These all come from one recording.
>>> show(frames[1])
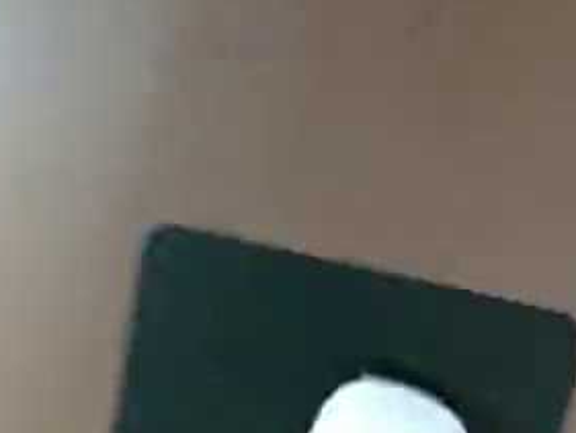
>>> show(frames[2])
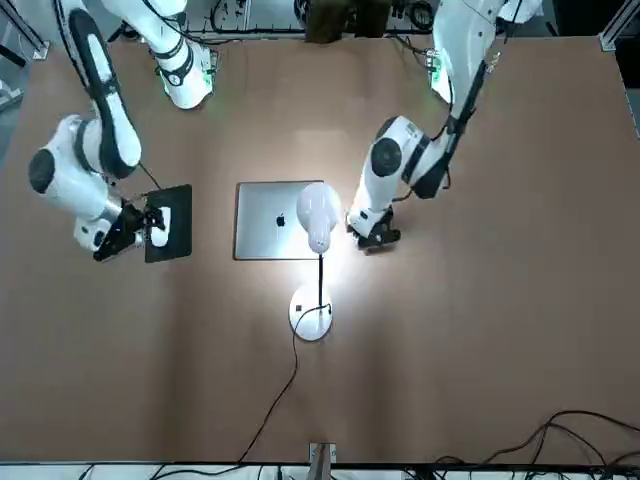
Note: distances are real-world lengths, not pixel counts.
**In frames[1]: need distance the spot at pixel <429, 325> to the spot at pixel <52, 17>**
about 183 mm

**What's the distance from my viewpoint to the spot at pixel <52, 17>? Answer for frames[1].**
about 301 mm

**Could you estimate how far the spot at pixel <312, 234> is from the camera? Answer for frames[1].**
about 297 mm

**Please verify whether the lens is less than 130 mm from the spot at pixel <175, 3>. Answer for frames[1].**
no

